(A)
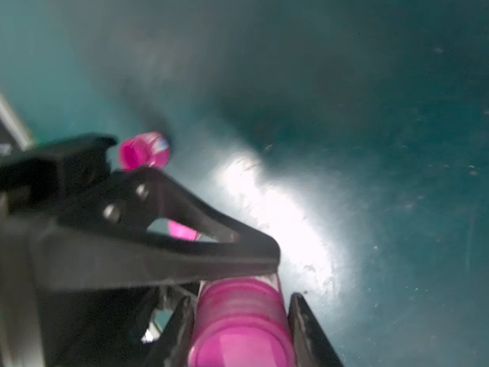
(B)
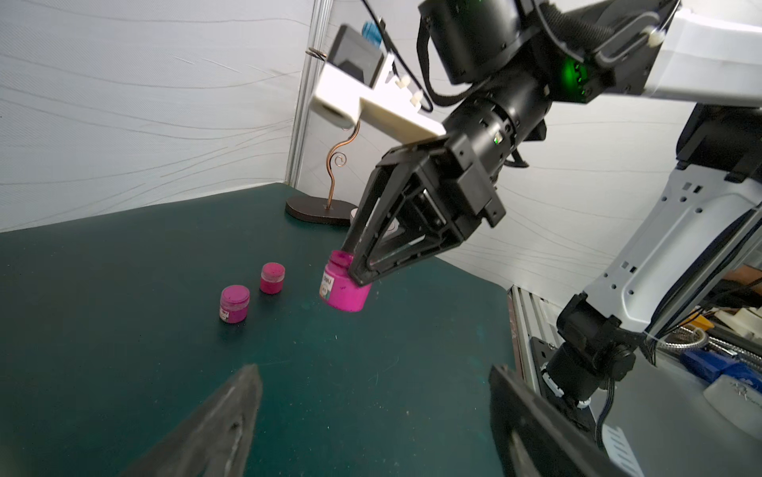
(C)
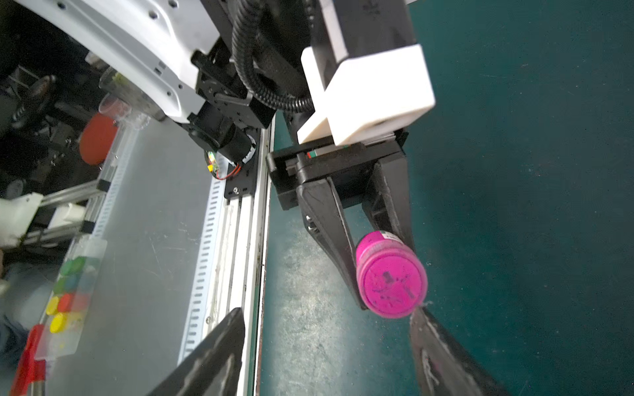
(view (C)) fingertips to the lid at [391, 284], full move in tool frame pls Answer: 32 mm to the right / 2 mm up / 16 mm forward
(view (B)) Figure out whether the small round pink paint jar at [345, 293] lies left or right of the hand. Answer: left
